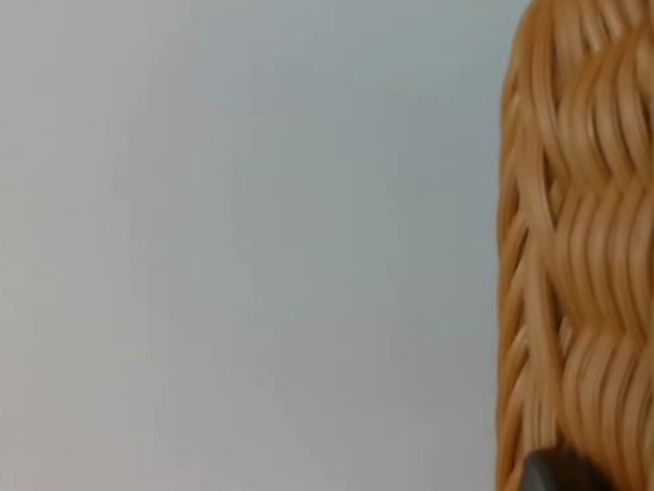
Give the 3D distance separating pixel column 424, row 256 and pixel column 497, row 40. Roughly is fine. -> Best guess: 111 millimetres.
Who's farther from the camera here, pixel column 424, row 256 or pixel column 36, row 289? -> Pixel column 424, row 256, by depth.
Let me know whether pixel column 97, row 418 is farther from the camera than 180 millimetres. -> yes
